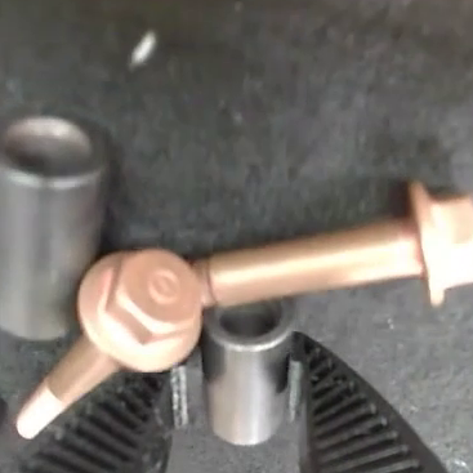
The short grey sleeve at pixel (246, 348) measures 18 millimetres across.
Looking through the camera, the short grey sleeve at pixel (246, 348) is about 112 millimetres away.
